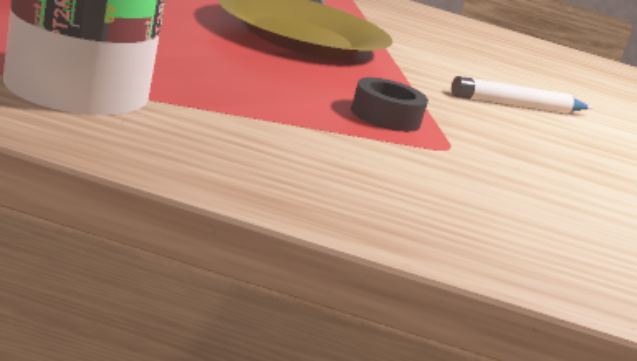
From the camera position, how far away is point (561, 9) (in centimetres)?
197.7

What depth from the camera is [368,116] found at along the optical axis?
1.747 ft

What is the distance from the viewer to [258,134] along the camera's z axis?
472 mm

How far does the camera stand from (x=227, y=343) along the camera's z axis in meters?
1.652

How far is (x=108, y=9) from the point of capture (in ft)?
1.377

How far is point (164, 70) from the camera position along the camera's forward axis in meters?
0.533

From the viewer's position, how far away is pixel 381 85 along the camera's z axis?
0.559 m

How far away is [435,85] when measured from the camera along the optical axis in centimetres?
65.7
